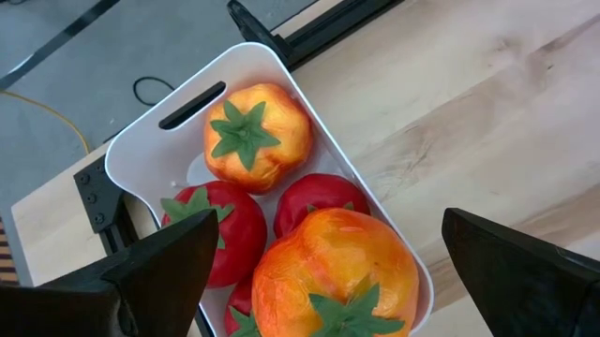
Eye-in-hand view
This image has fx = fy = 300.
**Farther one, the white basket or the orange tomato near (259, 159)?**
the white basket

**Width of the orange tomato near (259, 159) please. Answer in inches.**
2.8 inches

